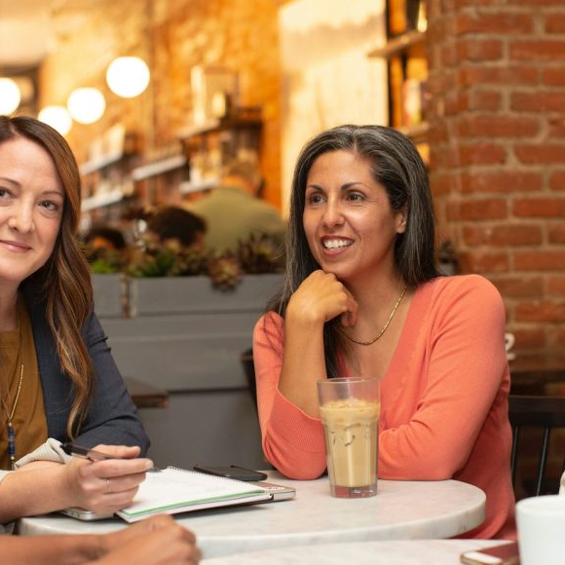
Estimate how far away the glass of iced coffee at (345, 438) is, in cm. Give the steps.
Endpoints: (348, 377), (353, 497)
True size ≈ 17.2 cm
Size in pixels = sqrt((353 - 348)^2 + (497 - 377)^2) = 120 px
Focal length ≈ 1150 px
Distance = focal length * true size / size in pixels = 1150 * 17.2 / 120 = 164.8 cm
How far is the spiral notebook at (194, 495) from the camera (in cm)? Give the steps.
Endpoints: (116, 515), (269, 491)
True size ≈ 21.1 cm
Size in pixels = sqrt((269 - 116)^2 + (515 - 491)^2) = 155 px
Distance = focal length * true size / size in pixels = 1150 * 21.1 / 155 = 156.5 cm
